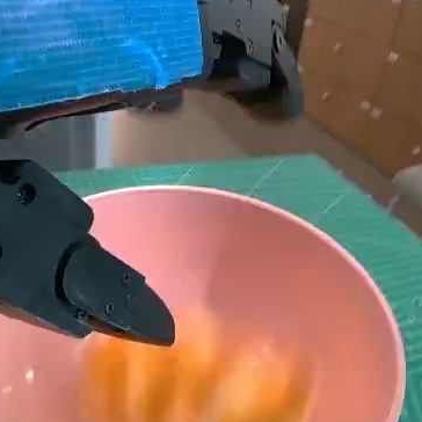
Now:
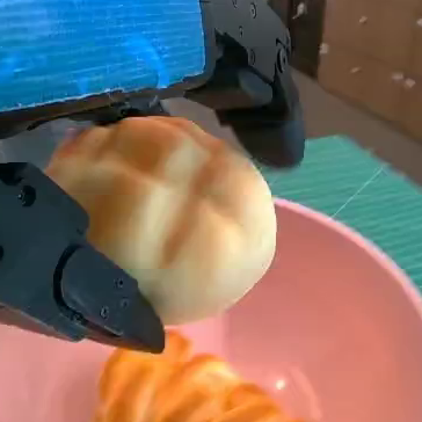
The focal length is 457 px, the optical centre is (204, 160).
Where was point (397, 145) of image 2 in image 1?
[359, 170]
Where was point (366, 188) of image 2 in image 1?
[336, 205]
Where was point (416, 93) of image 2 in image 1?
[382, 123]
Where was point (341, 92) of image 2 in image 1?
[311, 114]
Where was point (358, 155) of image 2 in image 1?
[330, 175]
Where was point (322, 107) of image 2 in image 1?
[292, 127]
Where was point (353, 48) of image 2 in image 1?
[325, 73]
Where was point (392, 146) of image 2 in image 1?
[355, 171]
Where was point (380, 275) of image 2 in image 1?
[354, 276]
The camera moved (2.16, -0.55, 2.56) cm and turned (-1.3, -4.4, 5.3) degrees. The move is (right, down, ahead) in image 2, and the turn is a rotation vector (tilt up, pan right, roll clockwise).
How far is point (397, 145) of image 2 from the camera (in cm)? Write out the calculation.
Same point in image 1: (359, 170)
Lens distortion: small
Corrected for the turn = (359, 170) rotated by (1.3, 4.4, -5.3) degrees = (399, 143)
Parallax in x = 399 - 397 = 2 px, too small to triangulate
Depth ≈ 203.8 cm
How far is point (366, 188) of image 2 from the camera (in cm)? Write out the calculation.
Same point in image 1: (336, 205)
Lens distortion: small
Corrected for the turn = (336, 205) rotated by (1.3, 4.4, -5.3) degrees = (378, 181)
Parallax in x = 378 - 366 = 12 px
Pixels from centre = 378 - 204 = 174 px
Depth = (focal length · move right - pixels from centre · move ahead) / parallax = (457 · 2.16 - 174 · 2.56) / 12 = (987.12 - 445.44) / 12 = 541.68 / 12 = 45.1 cm
